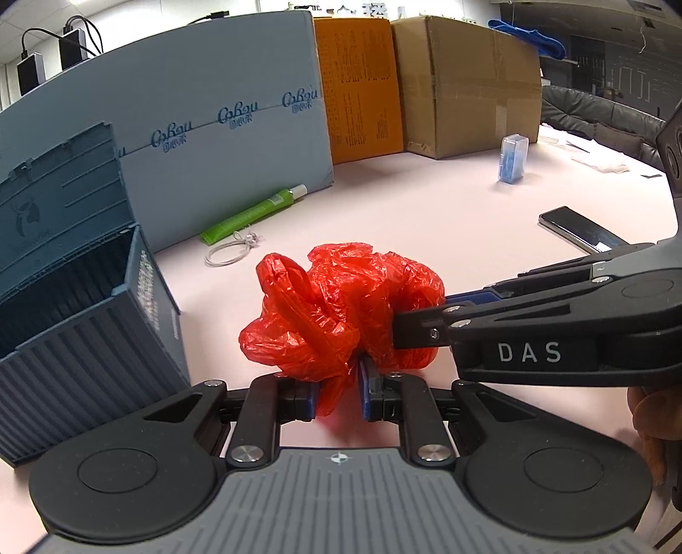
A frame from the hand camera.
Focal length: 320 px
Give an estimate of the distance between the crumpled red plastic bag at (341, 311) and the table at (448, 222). 26.2 cm
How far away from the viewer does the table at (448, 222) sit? Its depth is about 34.9 cm.
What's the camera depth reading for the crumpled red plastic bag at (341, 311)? Around 13.5 cm.
